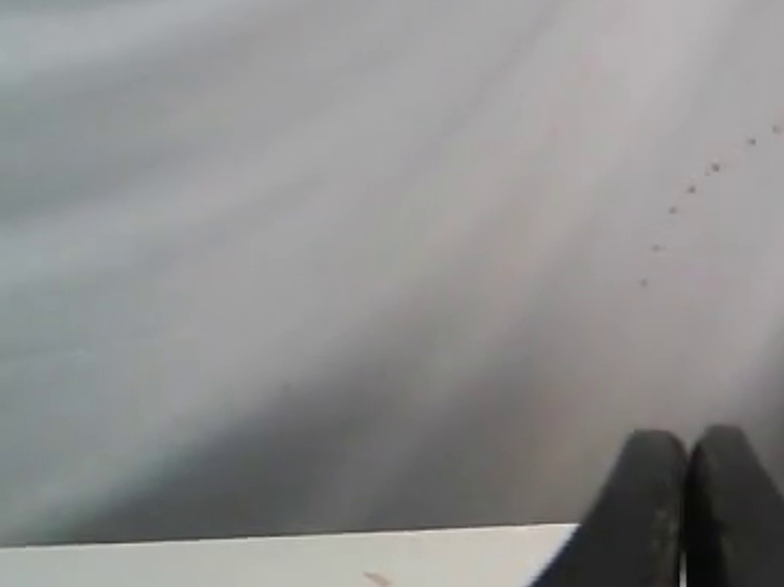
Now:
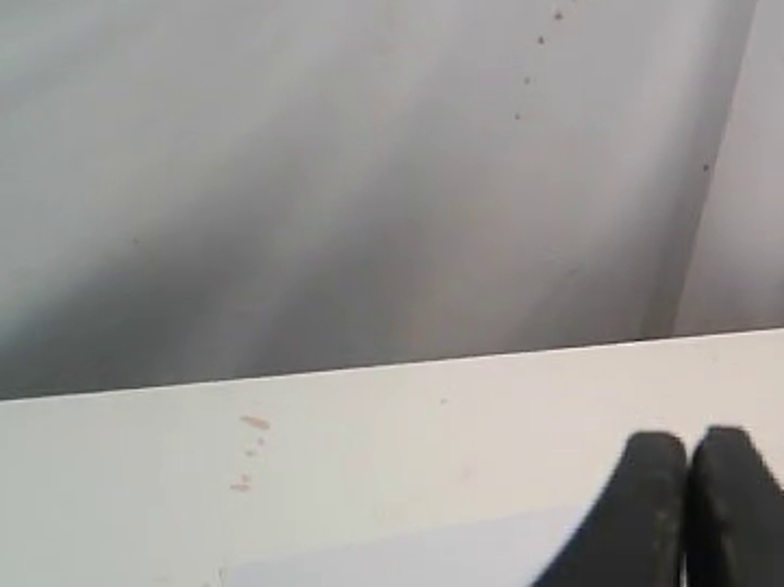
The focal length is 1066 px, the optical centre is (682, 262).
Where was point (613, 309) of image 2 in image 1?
hidden
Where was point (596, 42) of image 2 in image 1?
[724, 215]
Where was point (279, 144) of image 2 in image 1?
[420, 303]
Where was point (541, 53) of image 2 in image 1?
[672, 224]
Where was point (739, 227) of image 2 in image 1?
out of view
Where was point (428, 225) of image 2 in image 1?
[552, 385]
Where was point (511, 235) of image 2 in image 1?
[631, 399]
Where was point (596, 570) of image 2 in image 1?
on the gripper
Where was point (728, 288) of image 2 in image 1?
out of view
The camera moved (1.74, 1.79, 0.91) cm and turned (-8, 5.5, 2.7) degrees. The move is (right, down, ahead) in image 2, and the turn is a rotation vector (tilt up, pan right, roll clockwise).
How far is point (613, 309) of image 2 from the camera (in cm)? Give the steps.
Match in image 1: hidden, so can't triangulate
Depth ≈ 107.6 cm
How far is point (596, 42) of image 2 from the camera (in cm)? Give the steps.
Match in image 1: (724, 215)
Lens distortion: small
Corrected for the turn = (724, 215) rotated by (8, -5.5, -2.7) degrees = (615, 64)
Disparity in y = 64 - 42 = 22 px
Pixels from centre = 64 - 262 = -198 px
Depth = (focal length × move down - pixels from centre × move ahead) / disparity = (1066 × 1.79 - (-198) × 0.91) / 22 = (1908.14 - (-180.18)) / 22 = 2088.32 / 22 = 94.9 cm
